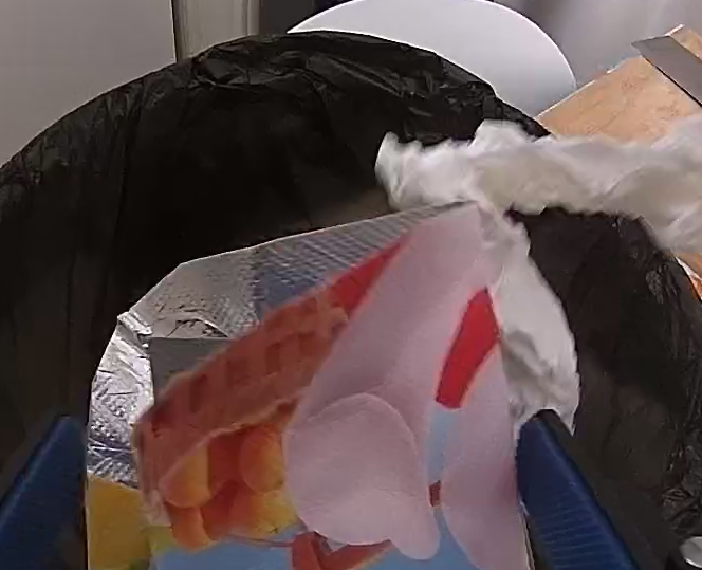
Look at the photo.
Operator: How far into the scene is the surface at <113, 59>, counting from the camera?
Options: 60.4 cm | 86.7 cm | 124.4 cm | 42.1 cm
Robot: 124.4 cm
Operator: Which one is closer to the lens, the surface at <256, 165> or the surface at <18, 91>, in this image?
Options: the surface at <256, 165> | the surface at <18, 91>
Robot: the surface at <256, 165>
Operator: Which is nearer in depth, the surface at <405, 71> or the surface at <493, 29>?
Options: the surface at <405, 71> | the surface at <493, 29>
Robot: the surface at <405, 71>
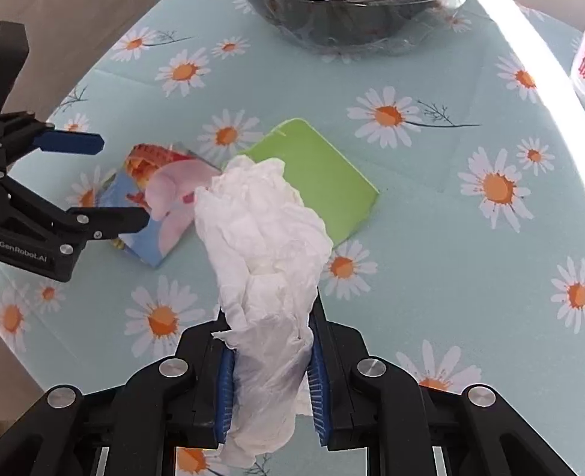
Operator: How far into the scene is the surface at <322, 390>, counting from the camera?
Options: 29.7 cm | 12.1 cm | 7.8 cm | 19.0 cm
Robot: 7.8 cm
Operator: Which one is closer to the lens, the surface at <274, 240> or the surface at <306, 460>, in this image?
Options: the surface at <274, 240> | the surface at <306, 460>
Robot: the surface at <274, 240>
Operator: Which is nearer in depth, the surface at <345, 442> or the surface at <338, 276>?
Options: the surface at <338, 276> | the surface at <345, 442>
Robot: the surface at <345, 442>
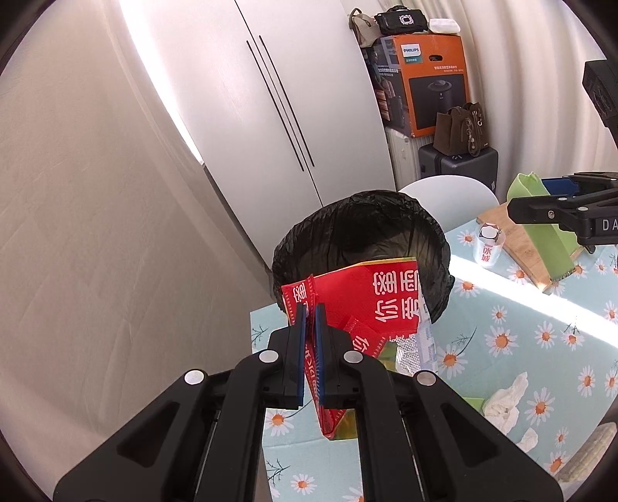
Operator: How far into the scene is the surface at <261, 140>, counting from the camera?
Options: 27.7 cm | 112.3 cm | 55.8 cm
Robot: 112.3 cm
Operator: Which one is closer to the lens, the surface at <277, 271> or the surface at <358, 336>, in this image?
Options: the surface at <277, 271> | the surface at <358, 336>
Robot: the surface at <358, 336>
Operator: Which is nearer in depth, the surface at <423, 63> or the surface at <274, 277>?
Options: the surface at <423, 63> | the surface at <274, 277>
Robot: the surface at <274, 277>
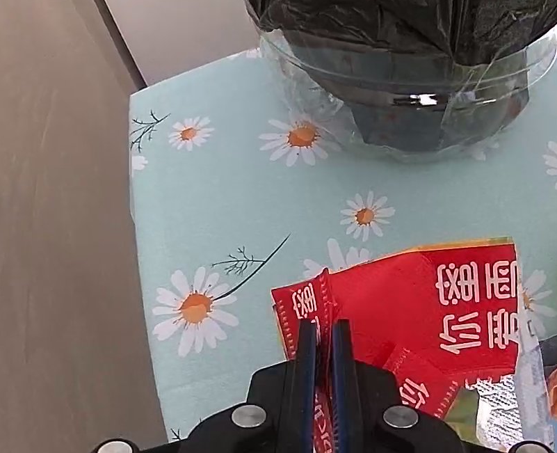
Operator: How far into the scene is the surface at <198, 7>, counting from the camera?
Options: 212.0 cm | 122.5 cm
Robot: 122.5 cm
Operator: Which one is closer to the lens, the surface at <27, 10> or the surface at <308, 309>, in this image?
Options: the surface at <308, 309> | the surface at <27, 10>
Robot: the surface at <308, 309>
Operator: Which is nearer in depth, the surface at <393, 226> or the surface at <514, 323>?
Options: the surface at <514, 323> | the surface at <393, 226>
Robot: the surface at <514, 323>
